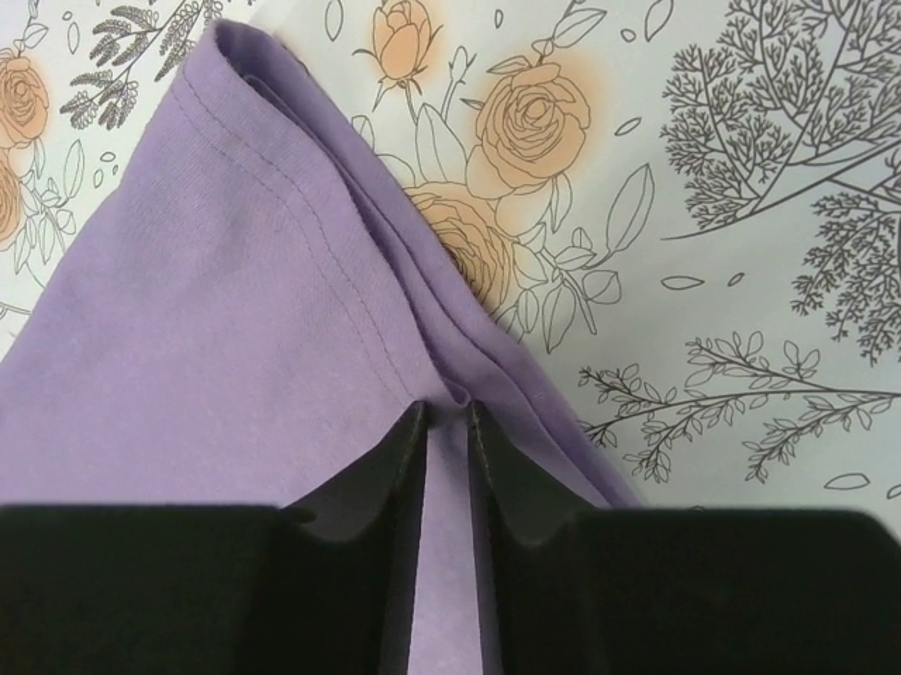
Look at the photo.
Relative to the jaws, the side-to-side position of the floral cloth at (655, 182) is 47 mm to the right.
Relative to the jaws, the side-to-side position of the lavender fabric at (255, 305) is 58 mm to the left.
For the fingertips to be even with the floral cloth at (655, 182), the arm must advance 26 mm.
Only counting the approach direction, the lavender fabric is forward of the fingertip plane by 36 mm.
